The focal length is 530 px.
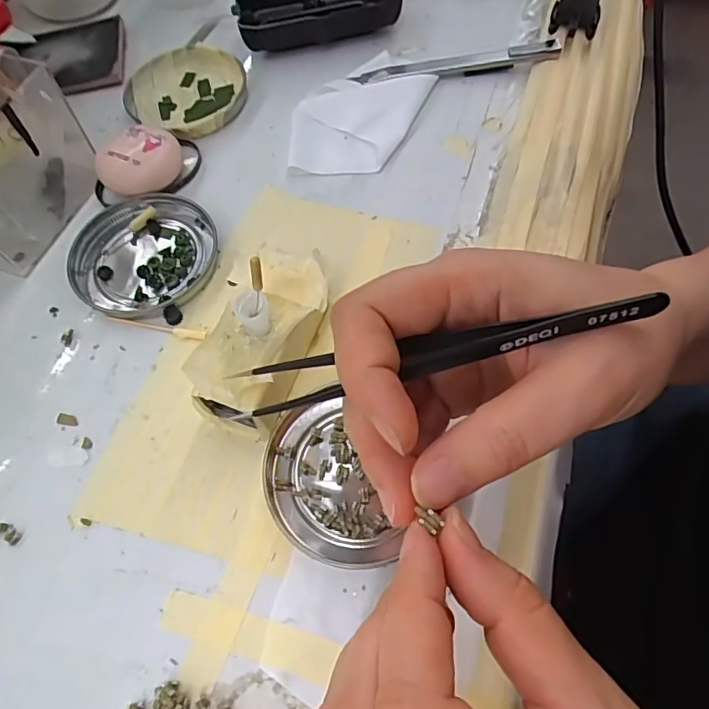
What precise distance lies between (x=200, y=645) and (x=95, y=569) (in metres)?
0.056

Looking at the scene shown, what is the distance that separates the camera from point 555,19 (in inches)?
13.48

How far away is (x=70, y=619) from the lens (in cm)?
21.6

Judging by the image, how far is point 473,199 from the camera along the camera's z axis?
12.02 inches

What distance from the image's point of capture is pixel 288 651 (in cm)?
20.6

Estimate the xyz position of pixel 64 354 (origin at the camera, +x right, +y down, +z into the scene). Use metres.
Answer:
(-0.148, 0.000, 0.272)

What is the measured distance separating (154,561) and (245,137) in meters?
0.257

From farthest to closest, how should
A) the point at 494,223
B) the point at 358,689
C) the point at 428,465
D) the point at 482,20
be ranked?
the point at 482,20 → the point at 494,223 → the point at 428,465 → the point at 358,689

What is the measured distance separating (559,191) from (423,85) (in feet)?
0.378

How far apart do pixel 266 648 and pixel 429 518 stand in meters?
0.108

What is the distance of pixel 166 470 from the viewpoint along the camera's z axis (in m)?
0.241

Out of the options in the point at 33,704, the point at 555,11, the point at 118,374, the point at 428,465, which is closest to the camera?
the point at 428,465

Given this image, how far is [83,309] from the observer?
0.279 metres

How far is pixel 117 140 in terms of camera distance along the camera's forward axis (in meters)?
0.309

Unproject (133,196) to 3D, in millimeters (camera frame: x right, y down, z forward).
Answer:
(-128, -91, 308)

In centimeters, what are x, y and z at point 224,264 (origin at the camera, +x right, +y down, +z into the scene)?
(-7.1, -4.9, 29.2)

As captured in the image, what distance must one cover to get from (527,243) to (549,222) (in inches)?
0.69

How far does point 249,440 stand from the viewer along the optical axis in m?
0.245

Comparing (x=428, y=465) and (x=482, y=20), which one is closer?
(x=428, y=465)

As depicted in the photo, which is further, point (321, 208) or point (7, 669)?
point (321, 208)

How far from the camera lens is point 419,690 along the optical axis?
0.111m

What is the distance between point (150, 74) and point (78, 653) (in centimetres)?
34.5

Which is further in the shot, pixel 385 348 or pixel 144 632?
pixel 144 632
